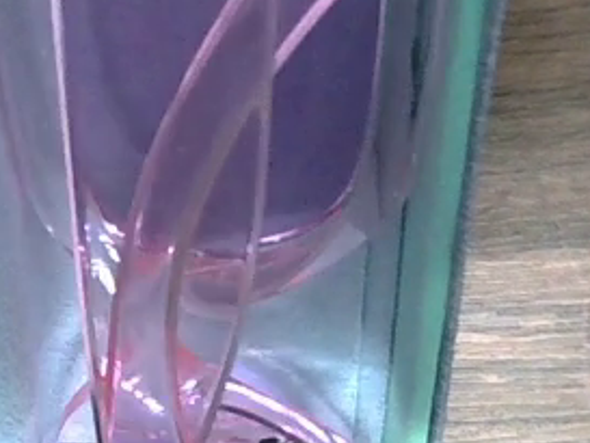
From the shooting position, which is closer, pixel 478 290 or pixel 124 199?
pixel 124 199

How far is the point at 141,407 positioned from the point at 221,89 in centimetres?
3.9

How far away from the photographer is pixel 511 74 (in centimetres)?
9.9

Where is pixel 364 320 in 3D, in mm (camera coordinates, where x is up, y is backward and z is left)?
(-12, -102, -8)

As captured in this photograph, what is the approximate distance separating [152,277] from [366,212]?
2.5cm

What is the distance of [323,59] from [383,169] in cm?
1.5

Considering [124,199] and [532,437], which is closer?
[124,199]

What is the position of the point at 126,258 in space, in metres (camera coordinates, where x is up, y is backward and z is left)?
(-0.004, -0.091, 0.018)

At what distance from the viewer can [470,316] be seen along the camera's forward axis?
4.44 inches

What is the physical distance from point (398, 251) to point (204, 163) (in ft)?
0.084

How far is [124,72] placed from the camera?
0.084 m

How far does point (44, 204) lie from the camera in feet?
0.287

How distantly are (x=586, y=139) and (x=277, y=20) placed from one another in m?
0.040

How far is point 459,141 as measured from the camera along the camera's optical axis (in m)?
0.097

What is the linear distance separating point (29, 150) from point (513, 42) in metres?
0.054

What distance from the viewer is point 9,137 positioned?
84 mm

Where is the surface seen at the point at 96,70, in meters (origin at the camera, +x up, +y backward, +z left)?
(0.015, -0.083, 0.020)

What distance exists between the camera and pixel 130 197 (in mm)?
89

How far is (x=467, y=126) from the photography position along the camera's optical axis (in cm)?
9.7

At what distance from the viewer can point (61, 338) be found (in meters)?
0.093
